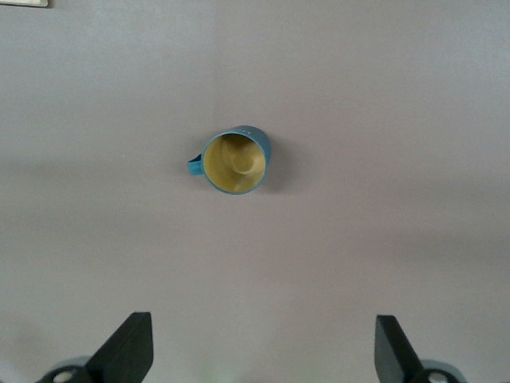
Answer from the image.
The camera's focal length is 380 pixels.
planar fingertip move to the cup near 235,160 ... Left 71 millimeters, up 47 millimeters
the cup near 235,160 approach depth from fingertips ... 417 millimeters
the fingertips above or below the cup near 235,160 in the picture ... Below
